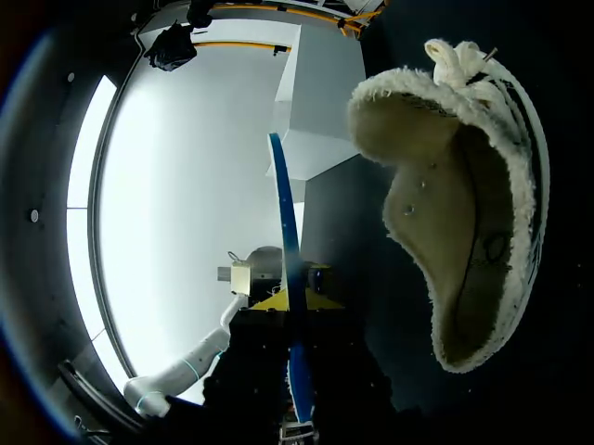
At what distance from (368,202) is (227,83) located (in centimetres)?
159.5

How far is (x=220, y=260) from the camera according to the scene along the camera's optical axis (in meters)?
1.364

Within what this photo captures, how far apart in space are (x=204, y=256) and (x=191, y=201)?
1.368 feet

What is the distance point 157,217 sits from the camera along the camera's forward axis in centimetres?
119.2

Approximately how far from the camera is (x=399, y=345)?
189 mm

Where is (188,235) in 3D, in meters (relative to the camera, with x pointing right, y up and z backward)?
(-0.812, -0.115, -1.283)

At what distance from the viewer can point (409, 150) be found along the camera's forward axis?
93 mm

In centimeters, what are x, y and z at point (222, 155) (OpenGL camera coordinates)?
(-56.5, 48.1, -131.3)

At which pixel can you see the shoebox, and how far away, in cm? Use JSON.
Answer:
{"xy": [320, 92], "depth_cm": 26.5}

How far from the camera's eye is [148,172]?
114.0cm

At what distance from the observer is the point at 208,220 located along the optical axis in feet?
4.344

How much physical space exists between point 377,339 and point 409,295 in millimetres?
97

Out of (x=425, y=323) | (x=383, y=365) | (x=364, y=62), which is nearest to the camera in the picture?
(x=425, y=323)

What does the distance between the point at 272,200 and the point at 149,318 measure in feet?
4.954

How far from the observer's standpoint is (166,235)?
1223mm

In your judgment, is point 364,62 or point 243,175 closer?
point 364,62

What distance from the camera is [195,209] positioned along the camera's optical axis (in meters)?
1.292

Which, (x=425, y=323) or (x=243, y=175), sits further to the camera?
(x=243, y=175)
